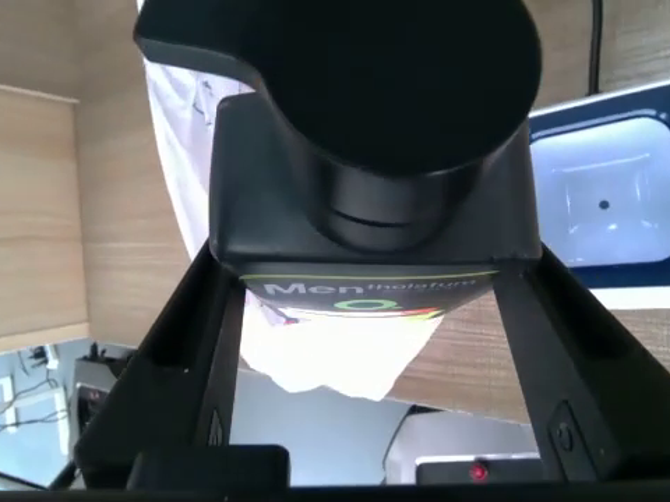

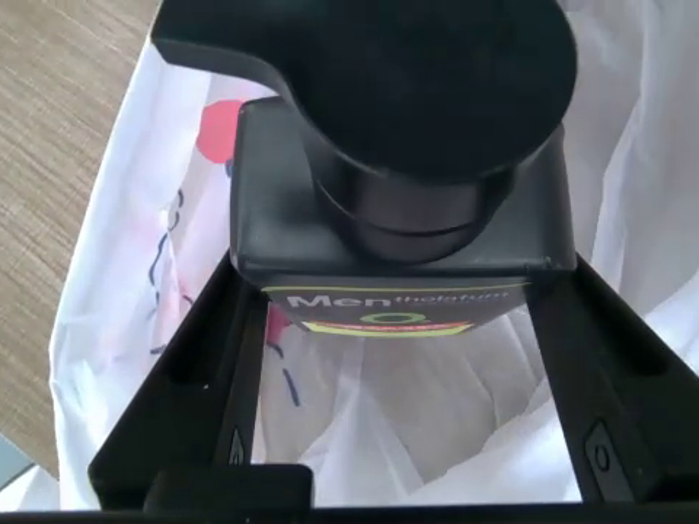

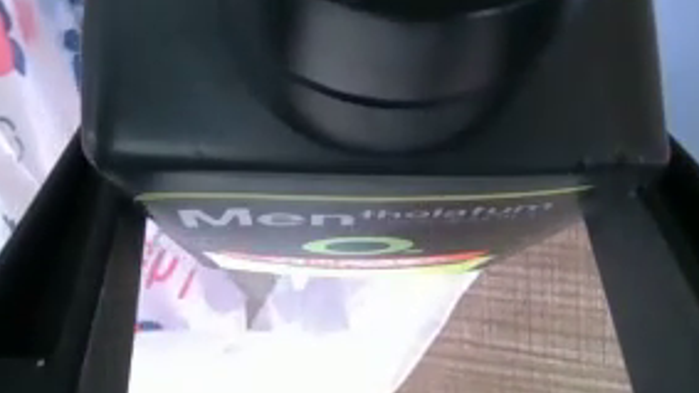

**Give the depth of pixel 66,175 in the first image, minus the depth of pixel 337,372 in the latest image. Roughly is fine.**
393 mm

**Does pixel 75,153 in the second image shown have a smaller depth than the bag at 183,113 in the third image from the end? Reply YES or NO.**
YES

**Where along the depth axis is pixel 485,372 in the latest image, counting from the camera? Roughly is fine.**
274 mm

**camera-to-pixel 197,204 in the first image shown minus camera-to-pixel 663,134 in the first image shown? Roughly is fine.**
154 mm

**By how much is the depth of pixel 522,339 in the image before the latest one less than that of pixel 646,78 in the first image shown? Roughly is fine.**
49 mm

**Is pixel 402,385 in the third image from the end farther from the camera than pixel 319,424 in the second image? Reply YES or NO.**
YES

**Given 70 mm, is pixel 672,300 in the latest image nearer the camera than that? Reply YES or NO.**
NO

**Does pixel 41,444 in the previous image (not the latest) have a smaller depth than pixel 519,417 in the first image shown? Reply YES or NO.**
YES

